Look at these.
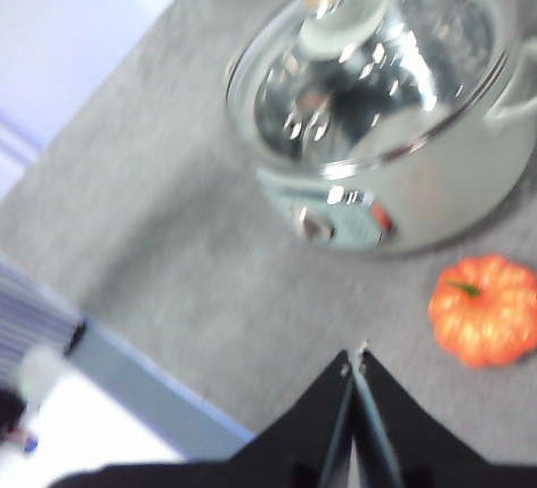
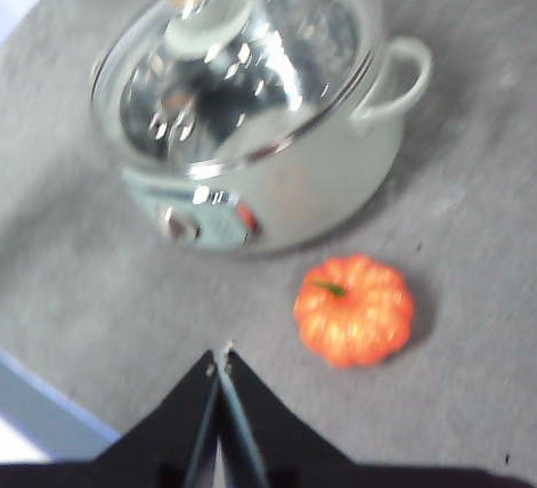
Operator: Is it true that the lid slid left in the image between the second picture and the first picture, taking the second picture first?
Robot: no
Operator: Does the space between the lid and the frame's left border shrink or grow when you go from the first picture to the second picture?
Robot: shrink
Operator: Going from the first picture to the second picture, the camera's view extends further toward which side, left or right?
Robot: right
